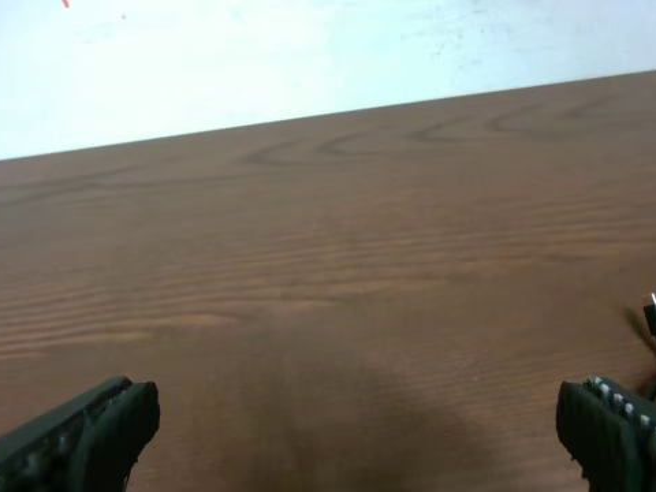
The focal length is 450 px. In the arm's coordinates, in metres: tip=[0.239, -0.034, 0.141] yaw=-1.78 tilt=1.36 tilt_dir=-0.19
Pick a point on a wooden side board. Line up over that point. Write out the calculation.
Wooden side board: pixel (358, 272)
Spot straight below the gripper: below the image
Error right in the image ≈ -0.012 m
Error up in the image ≈ 0.214 m
Image right, in the arm's axes = (cos(yaw), sin(yaw)) = (cos(-1.78), sin(-1.78)) = (-0.208, -0.978)
Image up, in the arm's axes = (-sin(yaw), cos(yaw)) = (0.978, -0.208)
Move = error right · image right + error up · image up = -0.012 · (-0.208, -0.978) + 0.214 · (0.978, -0.208) = (0.212, -0.033) m
New position = tip + move = (0.239, -0.034) + (0.212, -0.033) = (0.451, -0.067) m
Length of the move = √(0.212² + (-0.033)²) = 0.215 m
Lined up before the move (within 0.02 m)? 0.215 ≥ 0.02, so no
